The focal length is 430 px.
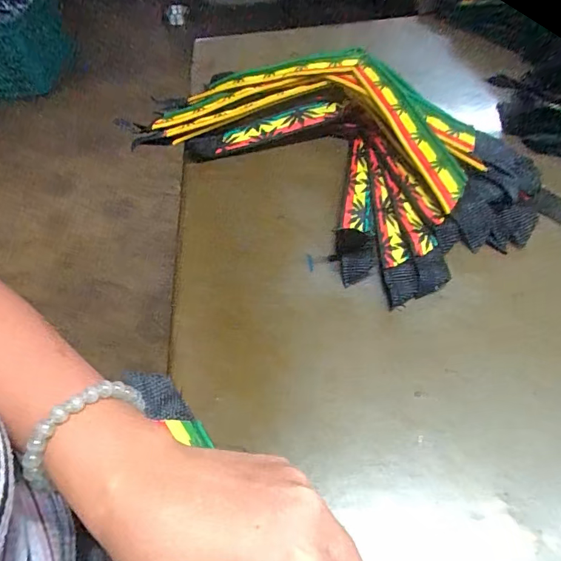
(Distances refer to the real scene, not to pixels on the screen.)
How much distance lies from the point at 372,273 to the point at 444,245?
63 millimetres

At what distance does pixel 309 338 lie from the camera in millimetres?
295

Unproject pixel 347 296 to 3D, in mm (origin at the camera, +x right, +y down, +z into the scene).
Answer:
(49, 12, 312)

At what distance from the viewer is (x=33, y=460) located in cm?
19.0

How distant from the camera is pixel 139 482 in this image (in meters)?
0.173

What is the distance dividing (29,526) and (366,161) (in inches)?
14.14

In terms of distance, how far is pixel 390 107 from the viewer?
0.375 metres

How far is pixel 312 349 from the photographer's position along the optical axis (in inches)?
11.42

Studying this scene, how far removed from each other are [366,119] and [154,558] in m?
0.379

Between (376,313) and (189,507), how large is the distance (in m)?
0.181

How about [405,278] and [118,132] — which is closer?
[405,278]

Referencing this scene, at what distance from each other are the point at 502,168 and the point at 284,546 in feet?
1.060

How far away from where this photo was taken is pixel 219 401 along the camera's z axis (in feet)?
0.875

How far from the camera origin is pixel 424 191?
34.9 centimetres

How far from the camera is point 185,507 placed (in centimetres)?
16.7

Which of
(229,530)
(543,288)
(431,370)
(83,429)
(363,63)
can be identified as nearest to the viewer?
(229,530)

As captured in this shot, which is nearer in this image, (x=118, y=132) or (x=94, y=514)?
(x=94, y=514)

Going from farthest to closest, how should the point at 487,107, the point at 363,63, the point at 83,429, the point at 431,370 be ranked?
the point at 487,107, the point at 363,63, the point at 431,370, the point at 83,429

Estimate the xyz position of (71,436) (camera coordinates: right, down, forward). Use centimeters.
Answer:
(-9.3, 6.9, 19.0)

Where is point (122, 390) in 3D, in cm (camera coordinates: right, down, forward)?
(-8.0, 5.6, 21.7)

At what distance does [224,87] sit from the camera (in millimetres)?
424

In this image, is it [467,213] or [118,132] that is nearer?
[467,213]

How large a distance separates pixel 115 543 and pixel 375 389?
0.166 meters
